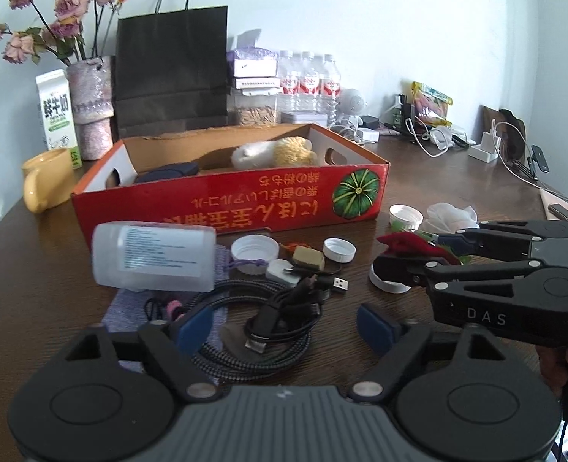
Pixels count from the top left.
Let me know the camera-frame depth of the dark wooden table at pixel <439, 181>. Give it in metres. 0.47 metres
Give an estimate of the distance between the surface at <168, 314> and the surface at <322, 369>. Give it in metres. 0.10 metres
